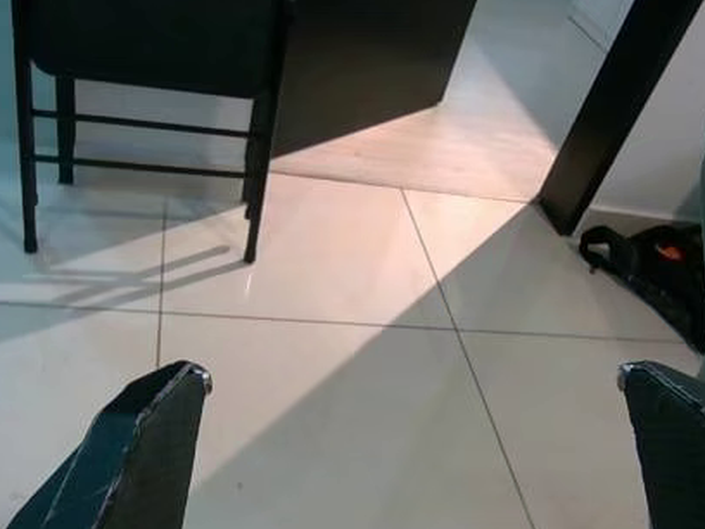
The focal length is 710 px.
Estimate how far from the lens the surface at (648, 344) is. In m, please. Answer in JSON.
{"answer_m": 1.379}
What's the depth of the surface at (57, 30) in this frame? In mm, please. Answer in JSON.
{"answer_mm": 986}
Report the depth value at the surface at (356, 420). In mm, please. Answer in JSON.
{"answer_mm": 1050}
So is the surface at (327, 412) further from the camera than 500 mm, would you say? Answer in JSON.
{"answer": true}
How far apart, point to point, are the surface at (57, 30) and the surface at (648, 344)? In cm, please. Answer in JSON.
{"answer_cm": 116.3}
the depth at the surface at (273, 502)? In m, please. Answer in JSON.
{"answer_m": 0.915}
